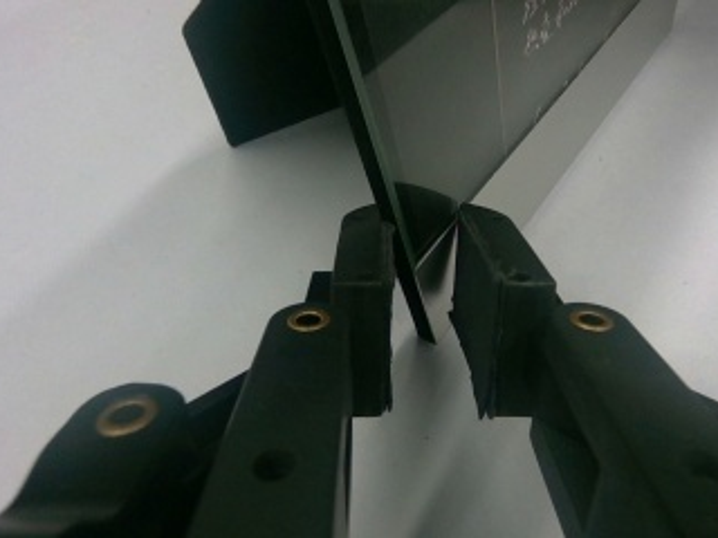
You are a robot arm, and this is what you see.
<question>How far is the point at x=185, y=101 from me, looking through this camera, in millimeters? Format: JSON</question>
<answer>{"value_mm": 181}</answer>
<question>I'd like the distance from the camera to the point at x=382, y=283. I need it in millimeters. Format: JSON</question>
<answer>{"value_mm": 74}</answer>
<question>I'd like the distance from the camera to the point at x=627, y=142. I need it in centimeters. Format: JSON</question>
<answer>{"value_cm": 14.9}</answer>
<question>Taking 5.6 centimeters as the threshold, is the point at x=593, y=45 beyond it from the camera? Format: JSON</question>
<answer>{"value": true}</answer>
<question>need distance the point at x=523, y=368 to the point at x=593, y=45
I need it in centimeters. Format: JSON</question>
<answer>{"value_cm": 10.1}</answer>
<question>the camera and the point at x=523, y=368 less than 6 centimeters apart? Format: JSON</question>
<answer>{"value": false}</answer>
